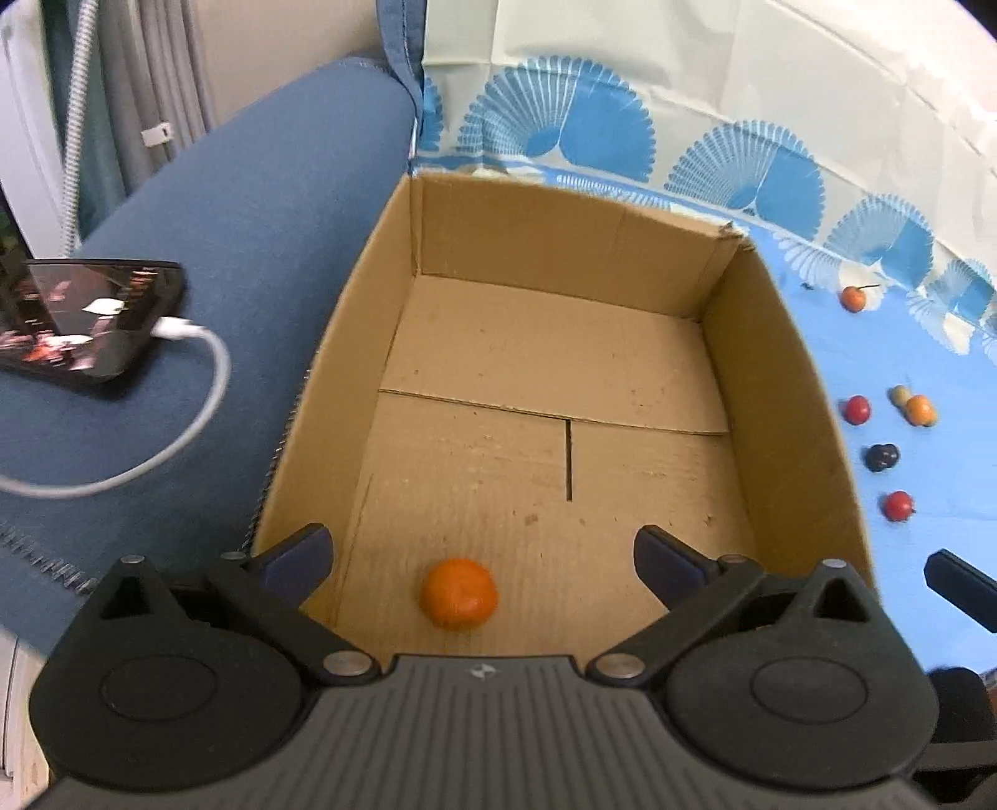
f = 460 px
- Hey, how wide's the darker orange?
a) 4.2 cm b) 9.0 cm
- a
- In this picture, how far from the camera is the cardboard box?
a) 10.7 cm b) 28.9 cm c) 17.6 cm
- b
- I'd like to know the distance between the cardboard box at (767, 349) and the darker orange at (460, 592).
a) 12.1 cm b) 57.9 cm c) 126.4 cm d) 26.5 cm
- d
